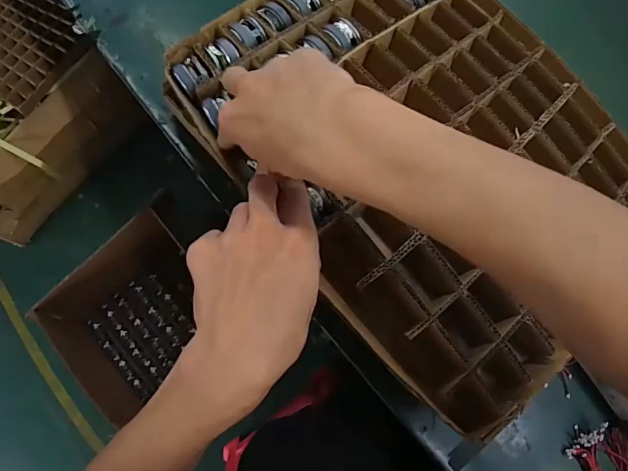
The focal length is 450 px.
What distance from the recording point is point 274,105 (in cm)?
25.0

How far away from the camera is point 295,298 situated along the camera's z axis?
27.2 centimetres

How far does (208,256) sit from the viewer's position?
0.276 m

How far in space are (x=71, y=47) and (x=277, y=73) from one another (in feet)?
2.548

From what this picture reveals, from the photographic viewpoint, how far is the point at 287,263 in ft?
0.896

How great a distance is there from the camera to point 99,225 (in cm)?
114.9

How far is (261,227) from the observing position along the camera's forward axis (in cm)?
28.2

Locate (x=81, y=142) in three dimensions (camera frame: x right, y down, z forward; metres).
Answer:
(-0.555, -0.223, 0.947)

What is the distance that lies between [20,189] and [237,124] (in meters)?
0.857

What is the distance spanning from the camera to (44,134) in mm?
840

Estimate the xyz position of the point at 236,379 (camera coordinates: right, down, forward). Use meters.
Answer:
(-0.044, 0.084, 0.247)

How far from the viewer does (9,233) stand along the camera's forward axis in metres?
0.992

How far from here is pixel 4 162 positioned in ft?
2.631

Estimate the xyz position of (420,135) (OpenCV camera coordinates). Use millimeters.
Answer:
(51, -47, 204)
